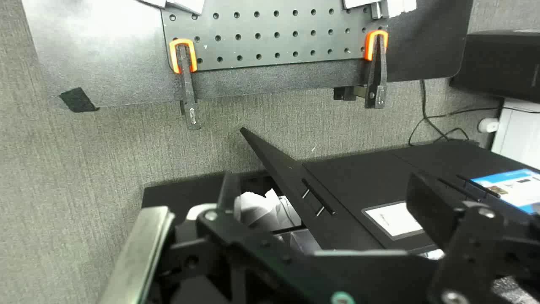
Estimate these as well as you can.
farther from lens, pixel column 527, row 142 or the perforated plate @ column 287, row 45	pixel column 527, row 142
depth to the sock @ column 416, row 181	not visible
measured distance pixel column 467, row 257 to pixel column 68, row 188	1317 millimetres
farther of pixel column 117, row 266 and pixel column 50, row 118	pixel column 50, row 118
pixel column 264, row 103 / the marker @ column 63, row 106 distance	no marker in this image
